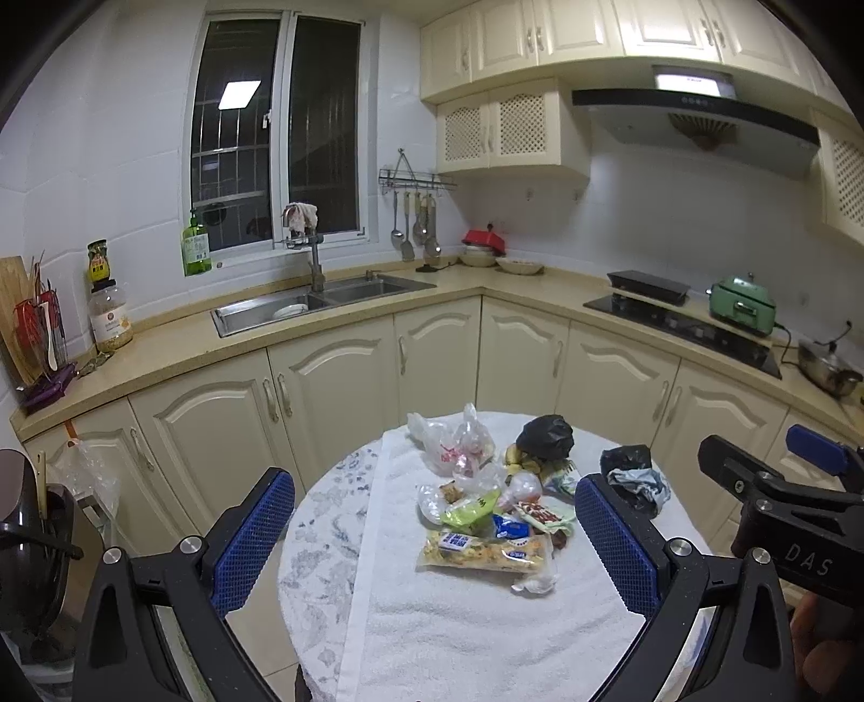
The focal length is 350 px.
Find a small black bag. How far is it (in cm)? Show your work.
Position in the image: (547, 437)
Edges: (537, 458), (558, 415)
Span in pixels = sqrt((558 - 537)^2 + (458 - 415)^2) = 48 px
True span: about 6.3 cm
Depth = focal length * true span / span in pixels = 350 * 6.3 / 48 = 45.9 cm
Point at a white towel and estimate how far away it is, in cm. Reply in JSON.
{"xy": [430, 634], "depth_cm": 25.4}
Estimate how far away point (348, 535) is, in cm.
36.6
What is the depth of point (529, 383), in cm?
120.7
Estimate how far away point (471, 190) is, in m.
1.671
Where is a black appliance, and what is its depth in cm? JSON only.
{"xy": [634, 281], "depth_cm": 89.3}
